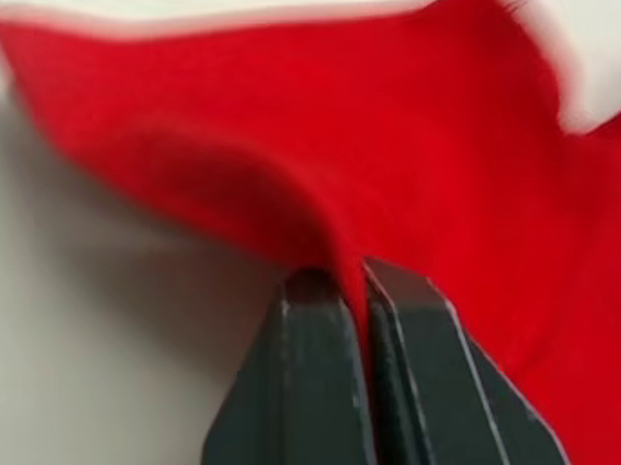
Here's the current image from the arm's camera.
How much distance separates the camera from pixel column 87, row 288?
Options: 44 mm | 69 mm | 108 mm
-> 108 mm
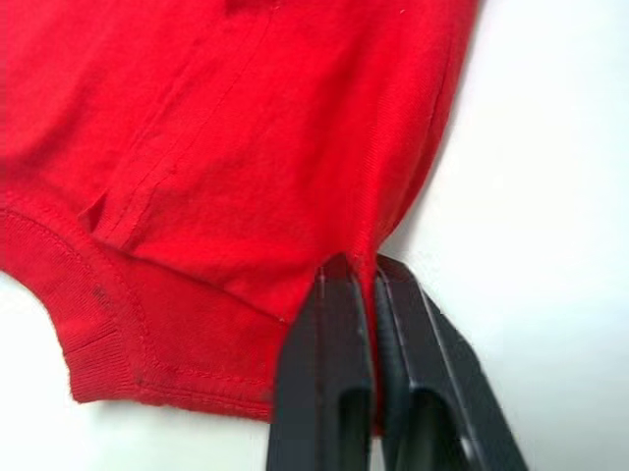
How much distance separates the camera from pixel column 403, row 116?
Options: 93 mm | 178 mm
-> 93 mm
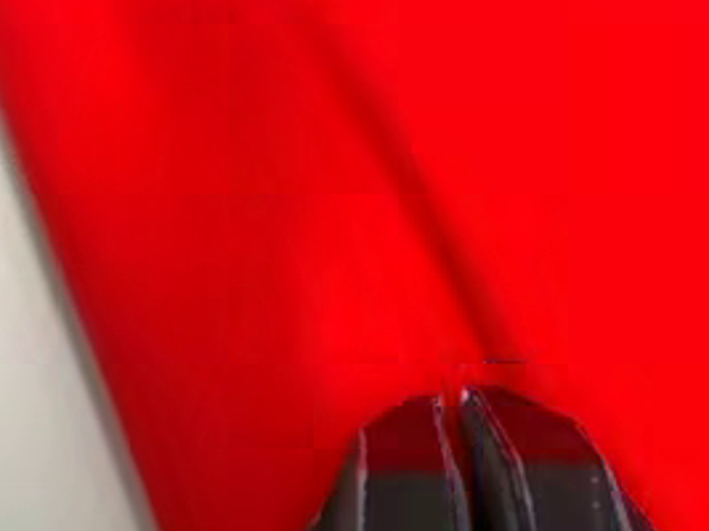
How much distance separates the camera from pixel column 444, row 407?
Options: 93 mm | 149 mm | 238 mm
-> 93 mm
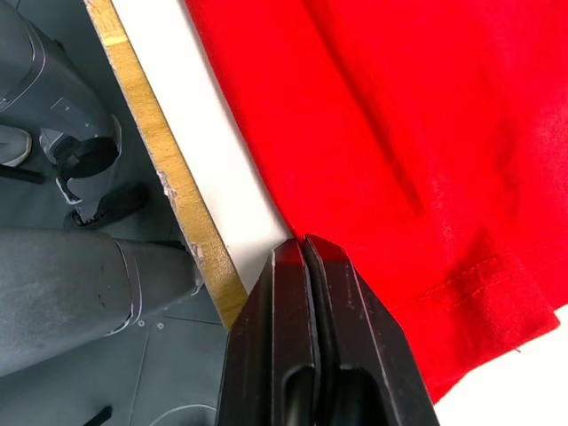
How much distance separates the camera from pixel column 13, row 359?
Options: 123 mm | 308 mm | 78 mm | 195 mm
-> 195 mm
